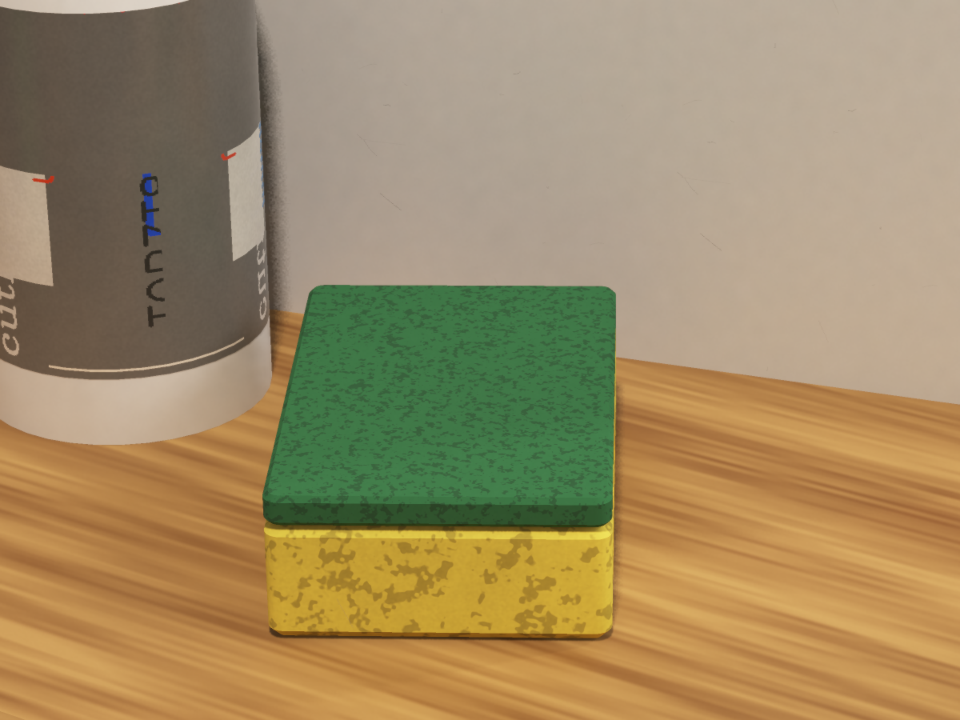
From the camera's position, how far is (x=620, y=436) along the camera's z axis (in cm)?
67.7

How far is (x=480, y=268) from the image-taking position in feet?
2.35

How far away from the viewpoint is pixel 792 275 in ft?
2.27

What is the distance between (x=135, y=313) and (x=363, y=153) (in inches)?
2.98

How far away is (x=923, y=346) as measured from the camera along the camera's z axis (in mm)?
686

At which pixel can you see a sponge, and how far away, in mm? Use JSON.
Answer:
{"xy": [446, 464], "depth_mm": 601}

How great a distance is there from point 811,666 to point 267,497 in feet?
0.34

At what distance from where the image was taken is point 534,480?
1.949ft

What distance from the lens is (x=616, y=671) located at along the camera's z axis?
590mm

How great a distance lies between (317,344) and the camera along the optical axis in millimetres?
650

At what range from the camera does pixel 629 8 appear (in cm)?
67.9

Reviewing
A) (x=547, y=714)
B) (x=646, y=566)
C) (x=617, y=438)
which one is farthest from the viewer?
(x=617, y=438)

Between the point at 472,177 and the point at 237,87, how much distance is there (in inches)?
2.66

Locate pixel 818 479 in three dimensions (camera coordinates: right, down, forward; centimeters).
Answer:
(6.8, 2.4, 65.8)

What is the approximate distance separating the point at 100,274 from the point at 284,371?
0.204 ft

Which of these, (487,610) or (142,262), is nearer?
(487,610)

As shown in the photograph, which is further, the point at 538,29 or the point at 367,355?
the point at 538,29

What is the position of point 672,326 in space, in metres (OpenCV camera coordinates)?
(0.042, -0.007, 0.705)
